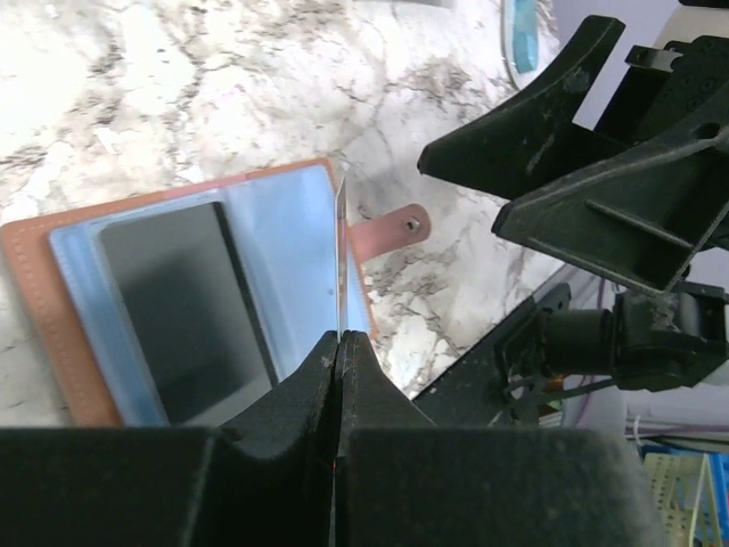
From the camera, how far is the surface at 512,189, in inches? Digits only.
10.4
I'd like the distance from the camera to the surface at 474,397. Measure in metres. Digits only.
0.379
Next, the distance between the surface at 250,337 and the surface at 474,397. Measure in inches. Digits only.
8.9
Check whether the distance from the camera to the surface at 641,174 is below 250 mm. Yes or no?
Yes
